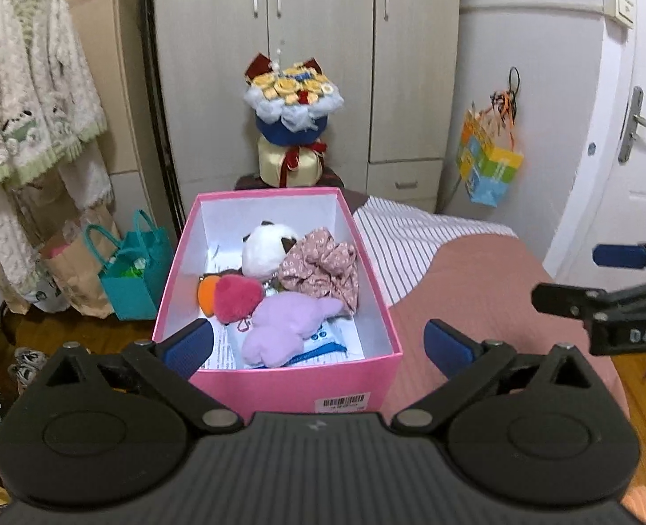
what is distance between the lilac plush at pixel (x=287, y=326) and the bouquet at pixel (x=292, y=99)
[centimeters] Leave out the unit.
62.8
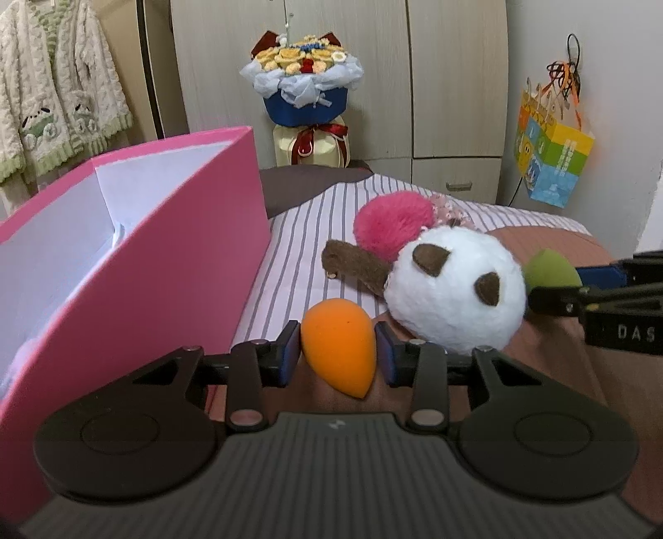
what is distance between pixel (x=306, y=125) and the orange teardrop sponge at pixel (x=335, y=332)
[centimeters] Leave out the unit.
63.3
